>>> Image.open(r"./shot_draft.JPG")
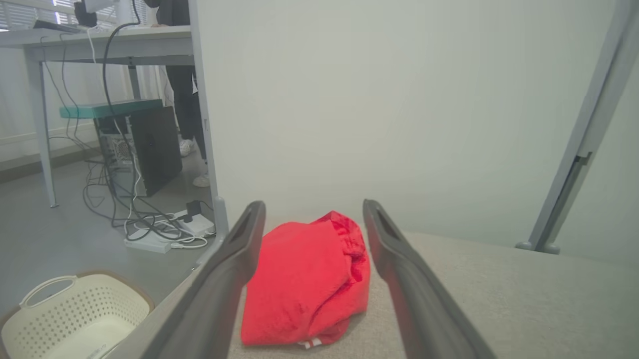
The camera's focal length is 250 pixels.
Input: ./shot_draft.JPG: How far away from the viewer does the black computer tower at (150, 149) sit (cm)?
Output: Looks like 138.1 centimetres.
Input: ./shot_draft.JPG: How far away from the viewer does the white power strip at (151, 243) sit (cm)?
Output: I'd estimate 97.7 centimetres.
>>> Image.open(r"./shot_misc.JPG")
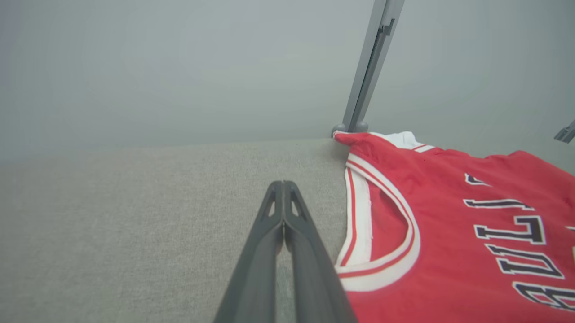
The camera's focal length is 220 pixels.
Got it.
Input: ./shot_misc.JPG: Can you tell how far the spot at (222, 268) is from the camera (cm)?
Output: About 15.9 centimetres from the camera.
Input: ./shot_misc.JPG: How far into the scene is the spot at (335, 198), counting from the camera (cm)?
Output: Around 22.3 centimetres.
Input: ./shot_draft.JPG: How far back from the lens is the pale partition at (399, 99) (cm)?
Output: Its depth is about 60.9 centimetres.
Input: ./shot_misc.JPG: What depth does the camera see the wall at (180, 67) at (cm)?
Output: The camera is 44.8 centimetres from the wall at (180, 67).
